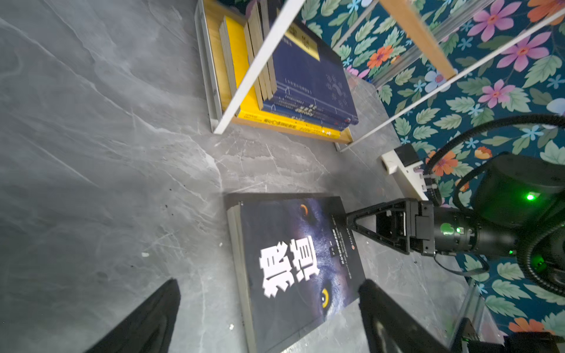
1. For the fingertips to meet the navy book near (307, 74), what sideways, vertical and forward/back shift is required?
4.8 cm right, 8.4 cm up and 24.8 cm forward
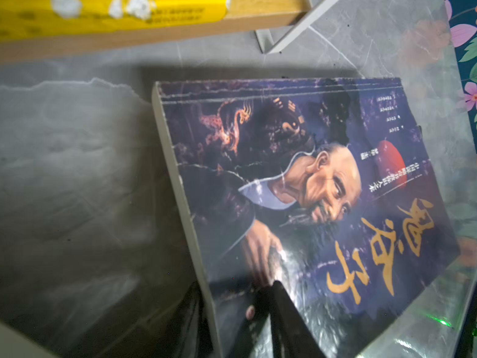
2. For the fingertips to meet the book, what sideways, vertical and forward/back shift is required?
3.4 cm right, 3.9 cm up and 3.9 cm forward
